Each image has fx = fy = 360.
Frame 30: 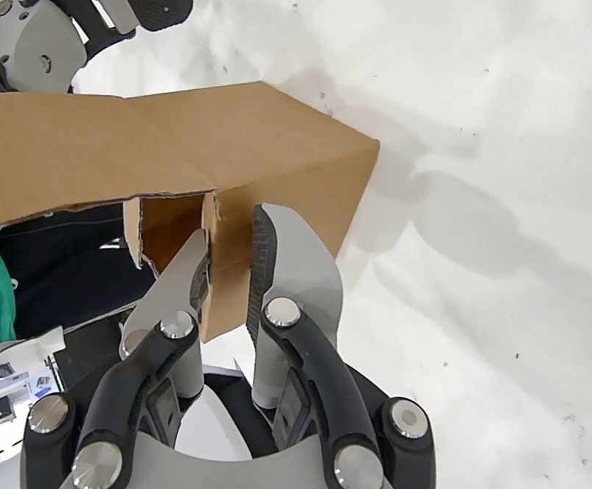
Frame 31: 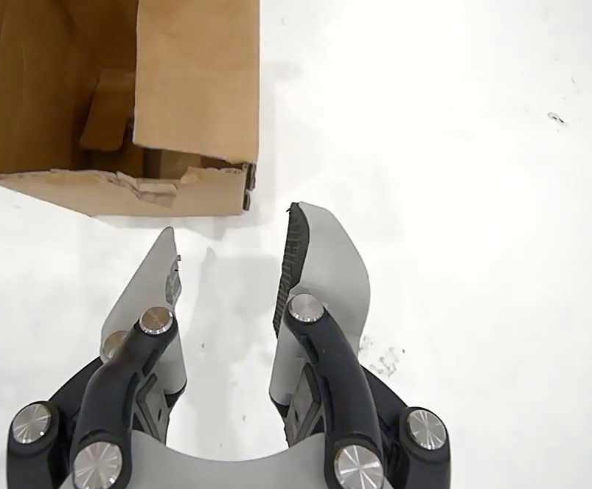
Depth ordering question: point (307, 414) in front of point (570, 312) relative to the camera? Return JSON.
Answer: {"answer": true}
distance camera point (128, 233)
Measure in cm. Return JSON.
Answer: {"answer_cm": 17.2}
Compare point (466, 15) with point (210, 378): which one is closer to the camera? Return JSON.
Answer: {"answer": "point (210, 378)"}
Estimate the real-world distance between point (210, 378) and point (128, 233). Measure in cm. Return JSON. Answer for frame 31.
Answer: {"answer_cm": 8.5}
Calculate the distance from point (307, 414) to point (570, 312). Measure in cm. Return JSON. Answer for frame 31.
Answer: {"answer_cm": 19.6}
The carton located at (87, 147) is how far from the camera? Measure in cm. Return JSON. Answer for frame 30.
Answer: {"answer_cm": 9.6}
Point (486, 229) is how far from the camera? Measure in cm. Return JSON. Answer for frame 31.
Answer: {"answer_cm": 20.4}
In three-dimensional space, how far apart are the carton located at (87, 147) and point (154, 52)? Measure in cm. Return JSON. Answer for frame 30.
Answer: {"answer_cm": 22.1}
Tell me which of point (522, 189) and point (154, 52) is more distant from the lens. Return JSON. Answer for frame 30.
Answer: {"answer": "point (154, 52)"}
